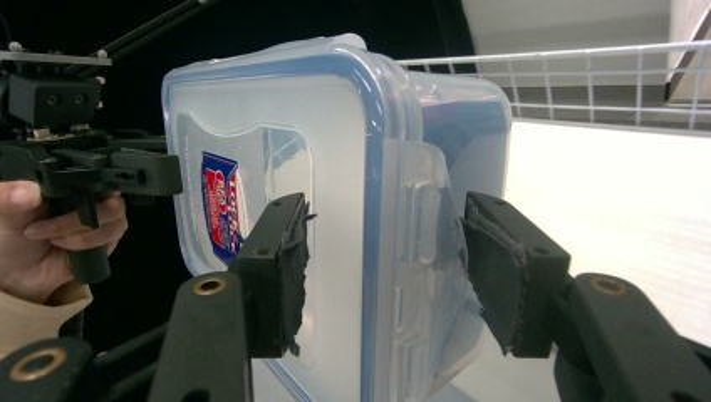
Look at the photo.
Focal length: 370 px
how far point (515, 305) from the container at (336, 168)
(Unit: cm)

distance from point (515, 305) to the container at (336, 168) is roughly 5.5 cm

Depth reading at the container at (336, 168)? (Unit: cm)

The depth of the container at (336, 168) is 9.9 cm.

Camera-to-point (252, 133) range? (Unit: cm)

The estimated depth of point (252, 133) from the camera is 16.2 cm.

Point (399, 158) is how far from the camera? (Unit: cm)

Relative to the camera, point (399, 158) sits at a depth of 8.5 cm.

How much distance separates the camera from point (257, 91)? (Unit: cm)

The photo places point (257, 91) at a depth of 14.6 cm.

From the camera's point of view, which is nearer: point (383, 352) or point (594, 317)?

Of point (383, 352) and point (594, 317), nearest the camera position is point (594, 317).

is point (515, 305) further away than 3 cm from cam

Yes

